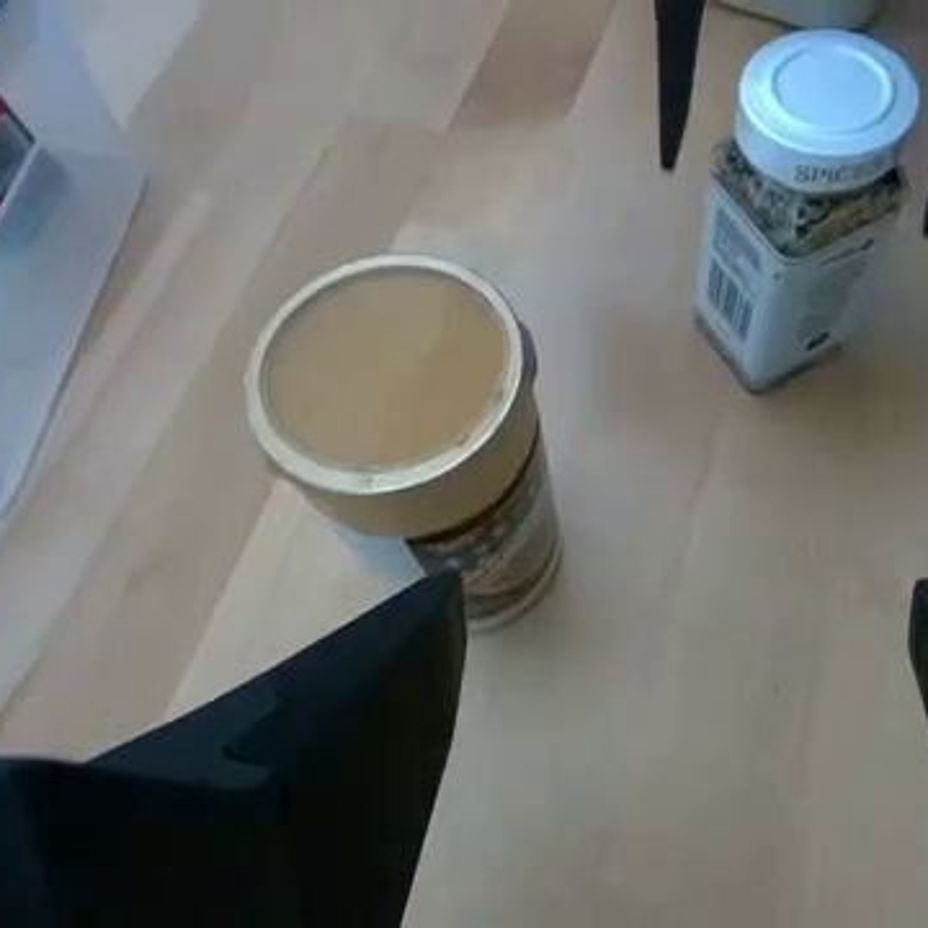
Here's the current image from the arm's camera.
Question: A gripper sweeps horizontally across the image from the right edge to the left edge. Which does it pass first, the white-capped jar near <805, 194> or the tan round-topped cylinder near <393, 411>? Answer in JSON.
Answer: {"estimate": "the white-capped jar"}

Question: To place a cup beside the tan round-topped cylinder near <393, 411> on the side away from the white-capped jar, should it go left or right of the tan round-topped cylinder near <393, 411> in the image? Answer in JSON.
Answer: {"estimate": "left"}

